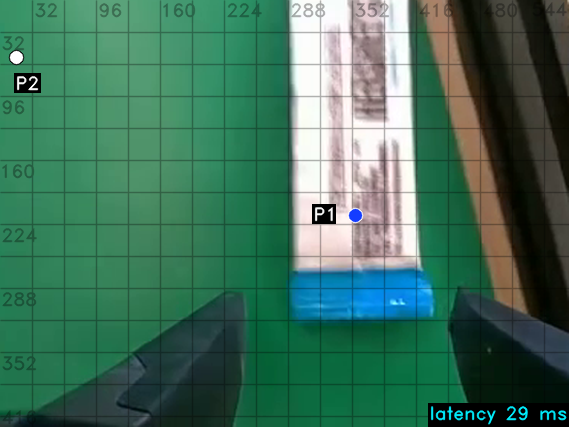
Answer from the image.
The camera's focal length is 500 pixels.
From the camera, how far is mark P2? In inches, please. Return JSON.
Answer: {"value_in": 5.1}
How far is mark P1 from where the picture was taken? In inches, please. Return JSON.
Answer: {"value_in": 4.7}
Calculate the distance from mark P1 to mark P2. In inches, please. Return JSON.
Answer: {"value_in": 3.7}
